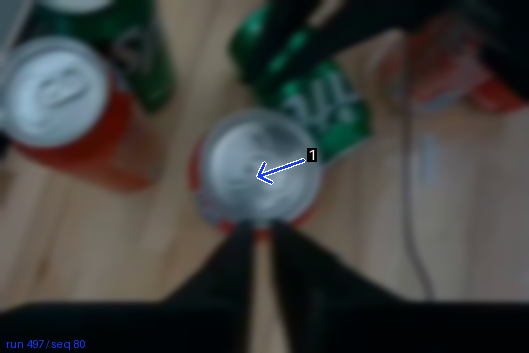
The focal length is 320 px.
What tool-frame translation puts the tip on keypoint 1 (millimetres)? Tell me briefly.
It's 3 mm right, 9 mm up and 34 mm forward.
